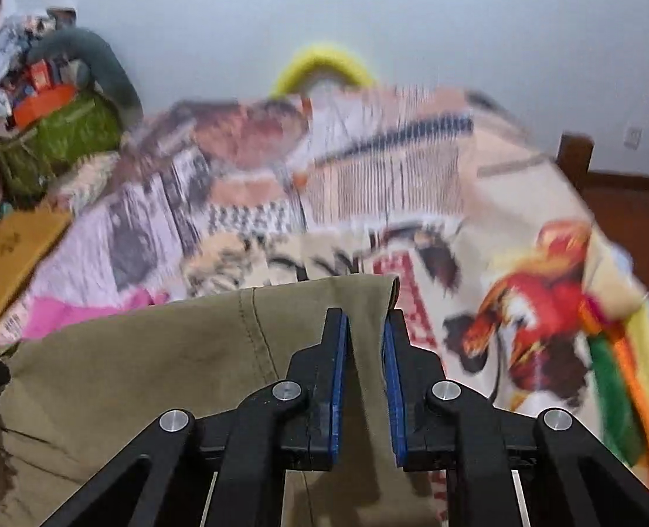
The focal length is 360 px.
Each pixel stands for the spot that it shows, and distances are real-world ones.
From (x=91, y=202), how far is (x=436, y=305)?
0.591 metres

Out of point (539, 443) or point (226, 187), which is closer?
point (539, 443)

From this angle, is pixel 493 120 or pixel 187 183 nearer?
pixel 493 120

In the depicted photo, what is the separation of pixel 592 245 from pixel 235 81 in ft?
4.337

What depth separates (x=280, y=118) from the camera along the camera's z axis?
21.07 inches

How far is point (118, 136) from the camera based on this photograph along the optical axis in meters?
1.416

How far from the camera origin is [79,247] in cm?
46.5

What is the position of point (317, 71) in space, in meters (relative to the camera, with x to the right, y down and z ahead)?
(-0.036, -0.668, 1.142)

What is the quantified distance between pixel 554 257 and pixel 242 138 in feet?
1.503

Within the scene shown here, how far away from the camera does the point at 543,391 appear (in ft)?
0.611

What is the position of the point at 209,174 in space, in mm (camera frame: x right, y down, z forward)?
(-171, -127, 502)

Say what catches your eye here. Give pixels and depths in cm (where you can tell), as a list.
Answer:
- printed newspaper-and-rooster bedspread (488, 220): 31.4 cm
- olive pants (148, 372)

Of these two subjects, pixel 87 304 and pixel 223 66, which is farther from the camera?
pixel 223 66

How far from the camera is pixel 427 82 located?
3.650 feet

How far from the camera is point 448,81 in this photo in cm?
109.3

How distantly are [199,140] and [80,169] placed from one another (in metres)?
0.595

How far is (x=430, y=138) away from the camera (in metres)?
0.390

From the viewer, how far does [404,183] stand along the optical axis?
38.8 cm
